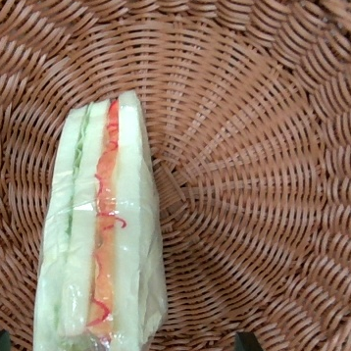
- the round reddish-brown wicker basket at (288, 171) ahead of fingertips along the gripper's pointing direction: 9 centimetres
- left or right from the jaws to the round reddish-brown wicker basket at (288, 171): right
